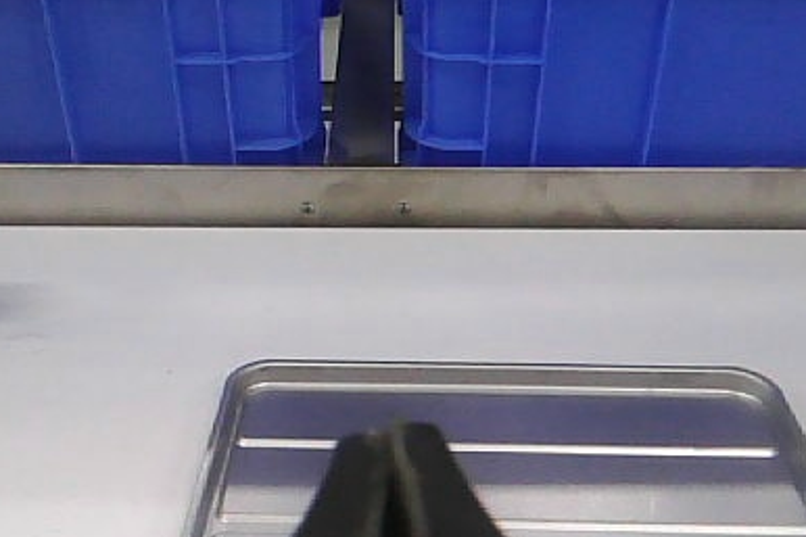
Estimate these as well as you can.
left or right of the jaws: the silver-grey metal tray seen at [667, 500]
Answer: right
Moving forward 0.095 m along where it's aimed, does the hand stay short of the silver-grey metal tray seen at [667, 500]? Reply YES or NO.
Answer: YES
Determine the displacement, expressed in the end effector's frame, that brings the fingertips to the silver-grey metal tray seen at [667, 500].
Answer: 0.106 m right, 0.161 m down and 0.230 m forward
